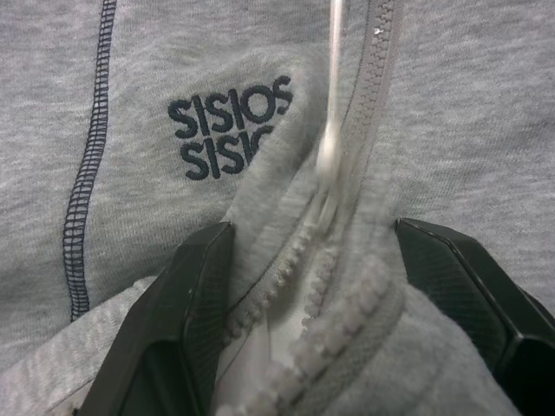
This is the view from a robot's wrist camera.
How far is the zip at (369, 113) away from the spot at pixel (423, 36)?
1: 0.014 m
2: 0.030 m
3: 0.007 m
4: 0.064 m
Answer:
2: 0.030 m
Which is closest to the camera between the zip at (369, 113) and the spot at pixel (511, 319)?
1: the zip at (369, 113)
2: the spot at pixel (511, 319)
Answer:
2: the spot at pixel (511, 319)
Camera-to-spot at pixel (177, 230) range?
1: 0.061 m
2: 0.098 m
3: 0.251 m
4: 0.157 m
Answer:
2: 0.098 m
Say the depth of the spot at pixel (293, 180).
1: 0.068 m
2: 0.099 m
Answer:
2: 0.099 m
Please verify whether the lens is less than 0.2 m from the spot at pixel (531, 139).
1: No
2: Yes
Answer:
2: Yes
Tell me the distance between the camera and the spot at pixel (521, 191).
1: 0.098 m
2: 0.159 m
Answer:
1: 0.098 m
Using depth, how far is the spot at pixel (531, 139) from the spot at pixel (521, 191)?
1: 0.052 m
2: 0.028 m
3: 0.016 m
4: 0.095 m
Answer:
3: 0.016 m
